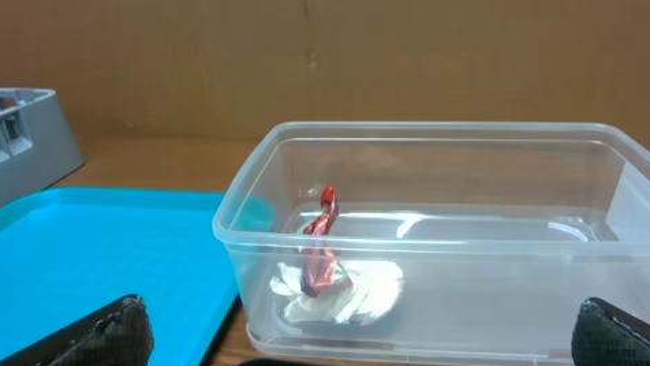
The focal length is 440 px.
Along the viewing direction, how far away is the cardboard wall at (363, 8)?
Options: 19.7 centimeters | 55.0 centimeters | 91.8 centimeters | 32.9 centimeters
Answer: 55.0 centimeters
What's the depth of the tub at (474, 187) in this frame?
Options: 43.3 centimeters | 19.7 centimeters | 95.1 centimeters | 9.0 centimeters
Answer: 43.3 centimeters
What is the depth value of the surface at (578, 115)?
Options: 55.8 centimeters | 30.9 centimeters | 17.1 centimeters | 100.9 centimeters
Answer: 55.8 centimeters
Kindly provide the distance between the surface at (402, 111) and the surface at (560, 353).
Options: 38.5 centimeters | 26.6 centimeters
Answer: 38.5 centimeters
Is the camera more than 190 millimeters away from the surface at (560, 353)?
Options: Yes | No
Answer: Yes
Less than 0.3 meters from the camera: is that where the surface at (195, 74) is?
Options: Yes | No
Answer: No
